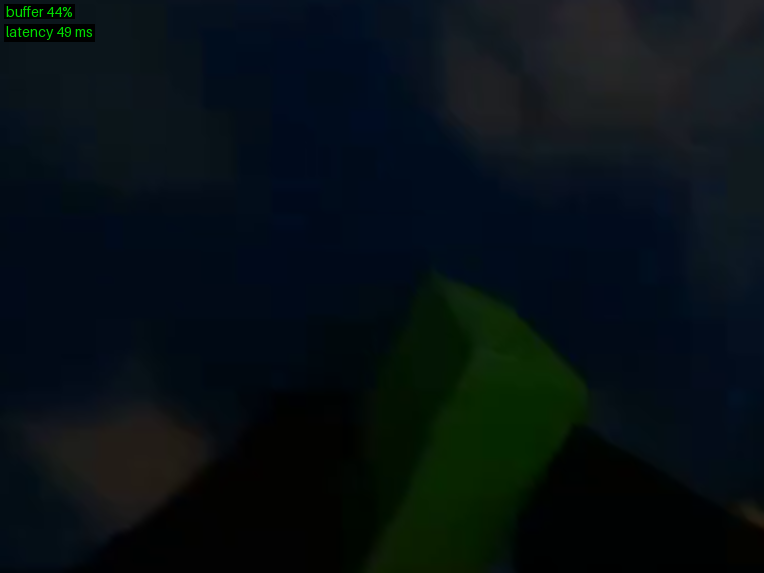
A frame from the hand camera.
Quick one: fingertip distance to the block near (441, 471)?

1 inch

